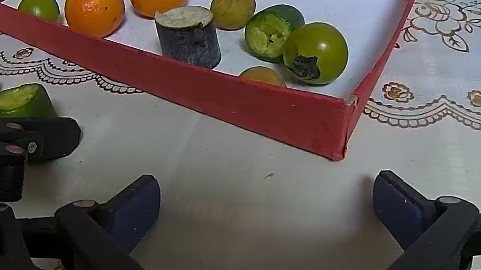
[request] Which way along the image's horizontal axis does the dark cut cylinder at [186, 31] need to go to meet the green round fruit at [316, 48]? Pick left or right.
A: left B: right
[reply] B
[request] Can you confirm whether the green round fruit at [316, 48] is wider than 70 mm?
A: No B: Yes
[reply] A
